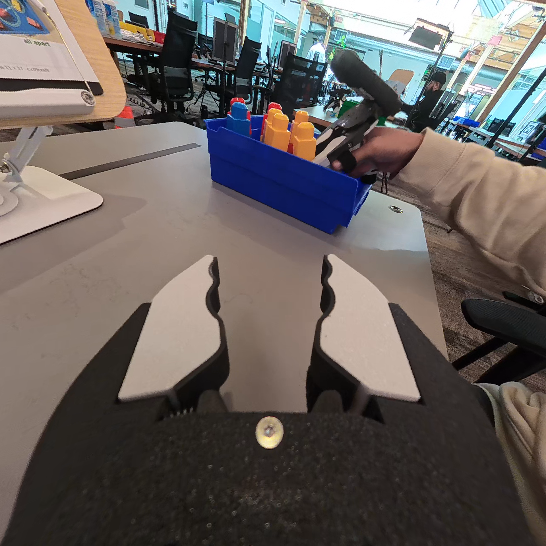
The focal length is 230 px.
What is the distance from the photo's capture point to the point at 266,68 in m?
3.87

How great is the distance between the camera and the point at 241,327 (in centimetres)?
23.1

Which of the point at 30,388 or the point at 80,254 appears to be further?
the point at 80,254

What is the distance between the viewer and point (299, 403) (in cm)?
19.0

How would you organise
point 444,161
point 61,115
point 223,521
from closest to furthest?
point 223,521, point 61,115, point 444,161

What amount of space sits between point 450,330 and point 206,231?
1.58 metres

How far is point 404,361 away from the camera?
0.07 m

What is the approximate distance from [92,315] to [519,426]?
0.56 metres

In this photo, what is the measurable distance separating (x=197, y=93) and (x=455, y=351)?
5.41 m

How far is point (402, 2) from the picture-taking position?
181.80 inches

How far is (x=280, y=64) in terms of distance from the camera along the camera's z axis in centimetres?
345.4

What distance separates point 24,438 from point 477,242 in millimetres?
541

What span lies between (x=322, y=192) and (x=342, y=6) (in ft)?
24.14

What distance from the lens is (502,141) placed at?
2.75 m

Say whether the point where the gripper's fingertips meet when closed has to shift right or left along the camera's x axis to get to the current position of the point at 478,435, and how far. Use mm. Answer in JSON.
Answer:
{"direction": "right", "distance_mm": 48}

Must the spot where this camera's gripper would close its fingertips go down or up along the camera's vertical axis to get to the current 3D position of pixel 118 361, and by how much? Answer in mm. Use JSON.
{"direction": "down", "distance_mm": 36}

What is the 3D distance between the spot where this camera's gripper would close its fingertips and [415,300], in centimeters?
27.0

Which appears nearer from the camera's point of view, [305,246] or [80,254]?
[80,254]

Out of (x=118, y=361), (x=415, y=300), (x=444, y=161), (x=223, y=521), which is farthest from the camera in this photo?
(x=444, y=161)

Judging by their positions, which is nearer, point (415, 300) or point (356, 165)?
point (415, 300)

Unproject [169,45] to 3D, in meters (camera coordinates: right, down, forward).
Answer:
(-0.960, -2.103, 2.117)

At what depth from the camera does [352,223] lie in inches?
17.77

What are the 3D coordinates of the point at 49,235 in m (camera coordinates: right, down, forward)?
(-0.261, -0.044, 0.267)

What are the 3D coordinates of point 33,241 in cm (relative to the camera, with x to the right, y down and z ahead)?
(-26.7, -3.5, 25.5)

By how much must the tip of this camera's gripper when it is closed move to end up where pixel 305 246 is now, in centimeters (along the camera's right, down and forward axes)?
(5.3, -3.3, 21.8)

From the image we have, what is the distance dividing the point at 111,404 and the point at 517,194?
474mm

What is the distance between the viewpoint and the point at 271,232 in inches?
14.54
